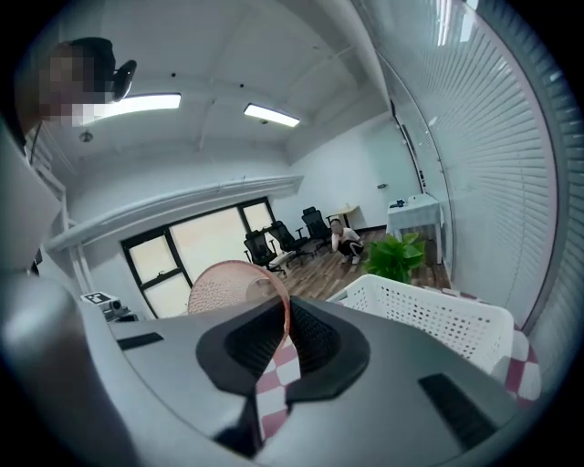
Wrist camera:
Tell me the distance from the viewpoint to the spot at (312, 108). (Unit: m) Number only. 2.767
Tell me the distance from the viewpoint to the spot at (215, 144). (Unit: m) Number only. 2.628
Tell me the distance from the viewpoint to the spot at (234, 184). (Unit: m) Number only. 2.515
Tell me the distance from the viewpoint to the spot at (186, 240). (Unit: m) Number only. 2.420
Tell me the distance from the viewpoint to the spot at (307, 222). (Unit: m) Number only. 3.447
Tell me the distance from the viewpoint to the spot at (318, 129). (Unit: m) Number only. 3.122
